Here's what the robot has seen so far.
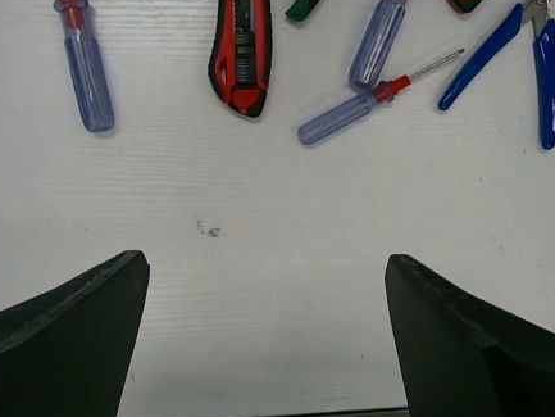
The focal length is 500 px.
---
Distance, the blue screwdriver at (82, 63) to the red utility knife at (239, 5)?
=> 103 mm.
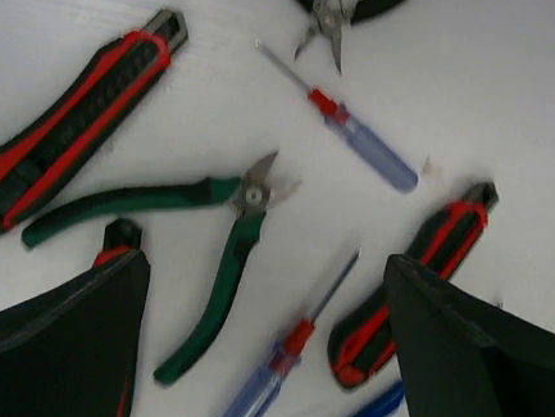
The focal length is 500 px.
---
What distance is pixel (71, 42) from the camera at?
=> 265 mm.
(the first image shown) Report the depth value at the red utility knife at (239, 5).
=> 311 mm.
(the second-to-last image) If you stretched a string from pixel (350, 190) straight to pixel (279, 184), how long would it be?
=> 51 mm.
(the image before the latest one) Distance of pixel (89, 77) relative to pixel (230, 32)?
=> 91 mm.
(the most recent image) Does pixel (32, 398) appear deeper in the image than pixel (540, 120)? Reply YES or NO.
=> NO.
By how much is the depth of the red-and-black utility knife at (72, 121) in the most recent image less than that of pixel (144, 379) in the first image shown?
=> 94 mm.
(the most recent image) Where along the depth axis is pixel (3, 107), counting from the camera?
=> 267 mm.
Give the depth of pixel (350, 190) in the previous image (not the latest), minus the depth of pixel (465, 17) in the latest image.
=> 57 mm.
